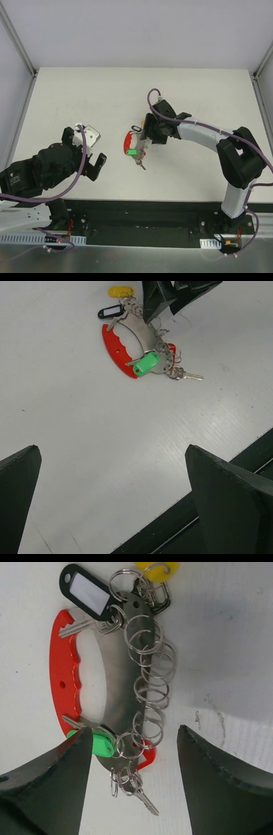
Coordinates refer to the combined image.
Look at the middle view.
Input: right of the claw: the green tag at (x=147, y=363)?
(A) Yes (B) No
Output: A
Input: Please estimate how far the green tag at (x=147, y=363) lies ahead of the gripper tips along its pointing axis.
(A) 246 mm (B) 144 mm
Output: A
